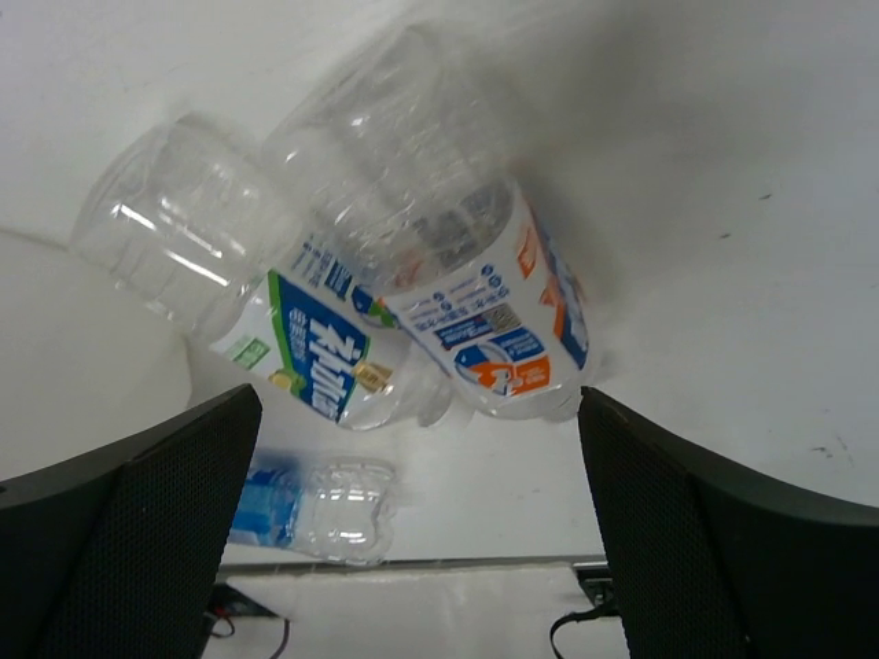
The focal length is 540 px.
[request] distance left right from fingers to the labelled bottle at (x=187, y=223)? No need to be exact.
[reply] For the labelled bottle at (x=187, y=223): 0.11 metres left.
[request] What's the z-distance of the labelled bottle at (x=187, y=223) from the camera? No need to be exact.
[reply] I'd say 0.24 metres.
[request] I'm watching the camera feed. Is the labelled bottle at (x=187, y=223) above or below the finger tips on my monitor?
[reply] In the photo, the labelled bottle at (x=187, y=223) is above the finger tips.
